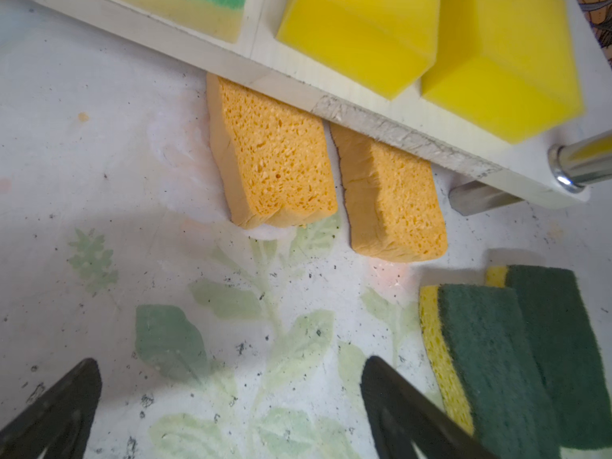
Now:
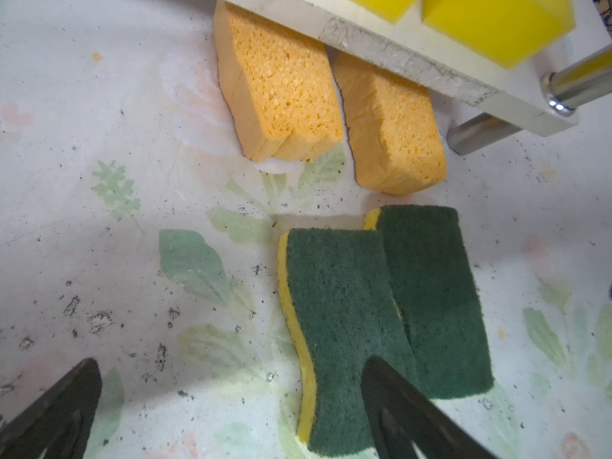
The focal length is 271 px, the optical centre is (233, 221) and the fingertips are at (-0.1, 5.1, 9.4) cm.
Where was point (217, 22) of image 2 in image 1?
[209, 81]
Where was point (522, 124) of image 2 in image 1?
[528, 198]
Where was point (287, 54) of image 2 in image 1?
[279, 121]
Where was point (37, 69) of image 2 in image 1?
[19, 131]
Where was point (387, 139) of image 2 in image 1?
[384, 210]
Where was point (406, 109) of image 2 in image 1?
[405, 176]
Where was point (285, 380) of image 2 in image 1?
out of view
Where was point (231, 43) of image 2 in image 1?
[221, 110]
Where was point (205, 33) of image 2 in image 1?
[197, 90]
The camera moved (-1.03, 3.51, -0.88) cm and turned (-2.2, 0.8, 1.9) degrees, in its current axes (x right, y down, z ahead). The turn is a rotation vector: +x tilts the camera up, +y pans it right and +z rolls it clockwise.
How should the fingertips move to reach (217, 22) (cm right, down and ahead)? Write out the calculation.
Match in image 1: (209, 81)
Lens distortion: small
Corrected for the turn = (209, 81) rotated by (2.2, -0.8, -1.9) degrees = (200, 68)
Parallax in y = 68 - 22 = 46 px
Pixels from centre = 68 - 221 = -153 px
Depth = (focal length × move down - pixels from centre × move ahead) / parallax = (271 × 3.51 - (-153) × (-0.88)) / 46 = (951.21 - 134.64) / 46 = 816.57 / 46 = 17.8 cm
Right of the camera ≈ -1.0 cm
Down from the camera ≈ -12.3 cm
From the fingertips = (right, down, depth) - fingertips = (-1.0, -12.3, 17.8) - (-0.1, 5.1, 9.4) = (-0.9, -17.4, 8.4) cm
Between the fingers? no
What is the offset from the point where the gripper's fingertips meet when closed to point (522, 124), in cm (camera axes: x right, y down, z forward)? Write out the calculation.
Match in image 1: (528, 198)
Lens distortion: small, but non-square pixels can throw off triangulation
Estimated depth ≈ 18.6 cm
Right of the camera ≈ 20.0 cm
Down from the camera ≈ -6.2 cm
From the fingertips = (right, down, depth) - fingertips = (20.0, -6.2, 18.6) - (-0.1, 5.1, 9.4) = (20.1, -11.3, 9.2) cm
Between the fingers? no
